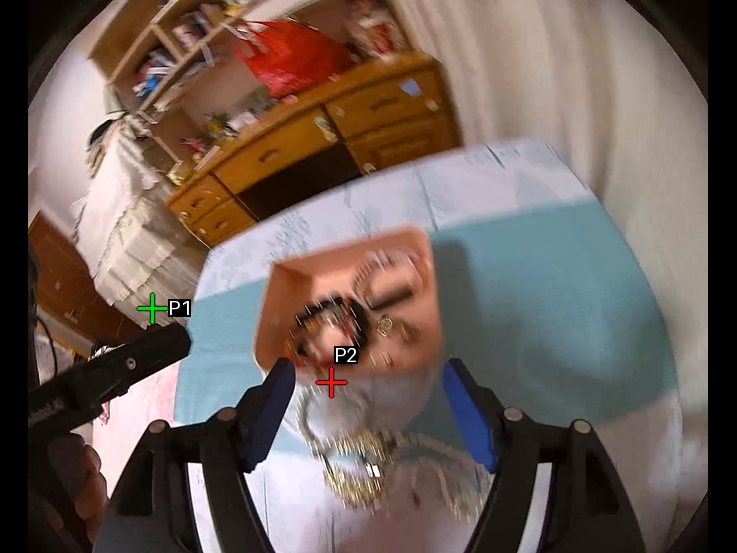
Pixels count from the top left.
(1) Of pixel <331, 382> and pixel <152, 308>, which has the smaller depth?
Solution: pixel <331, 382>
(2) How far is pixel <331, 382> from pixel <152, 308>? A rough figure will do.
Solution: 74 inches
